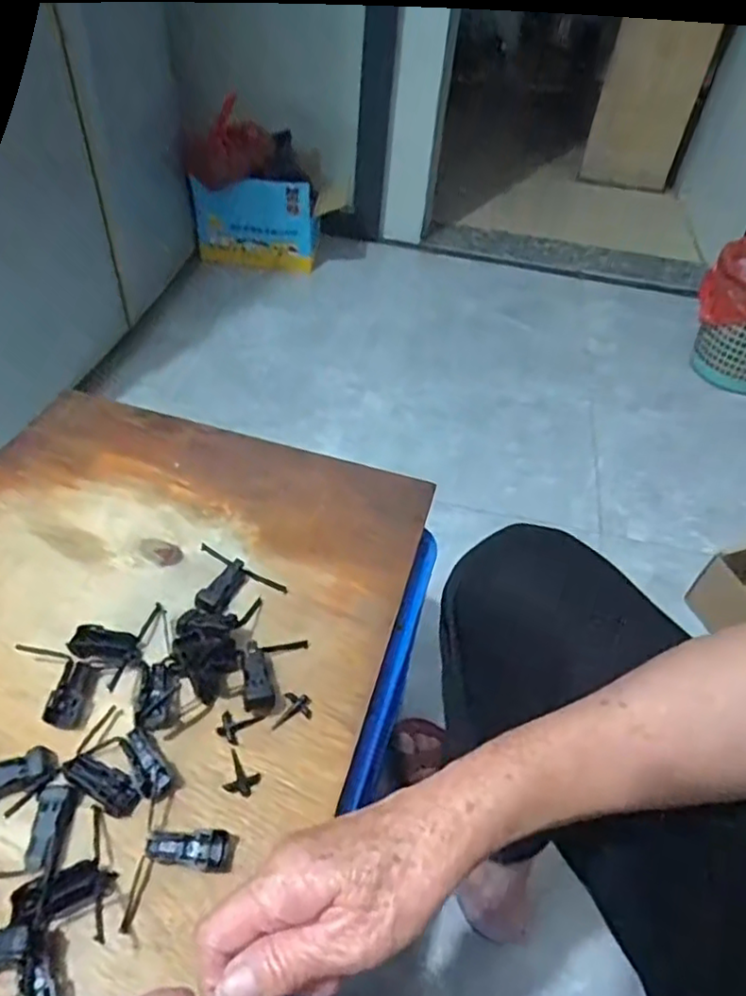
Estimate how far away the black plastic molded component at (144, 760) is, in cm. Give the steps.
Endpoints: (131, 730), (165, 798)
Physical size ≈ 4.9 cm
Size in the image = √((165 - 131)² + (798 - 730)²) = 76 px
Focal length ≈ 640 px
Depth = focal length · physical size / size in the image = 640 · 4.9 / 76 = 41.3 cm
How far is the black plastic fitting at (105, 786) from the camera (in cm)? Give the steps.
Endpoints: (66, 761), (131, 815)
Physical size ≈ 5.3 cm
Size in the image = √((131 - 66)² + (815 - 761)²) = 85 px
Depth = focal length · physical size / size in the image = 640 · 5.3 / 85 = 39.9 cm
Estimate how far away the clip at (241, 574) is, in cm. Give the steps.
Endpoints: (201, 550), (286, 588)
Physical size ≈ 7.5 cm
Size in the image = √((286 - 201)² + (588 - 550)²) = 93 px
Depth = focal length · physical size / size in the image = 640 · 7.5 / 93 = 51.6 cm
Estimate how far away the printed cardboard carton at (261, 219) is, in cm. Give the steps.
Endpoints: (193, 218), (319, 228)
Physical size ≈ 27.8 cm
Size in the image = √((319 - 193)² + (228 - 218)²) = 126 px
Depth = focal length · physical size / size in the image = 640 · 27.8 / 126 = 141.2 cm
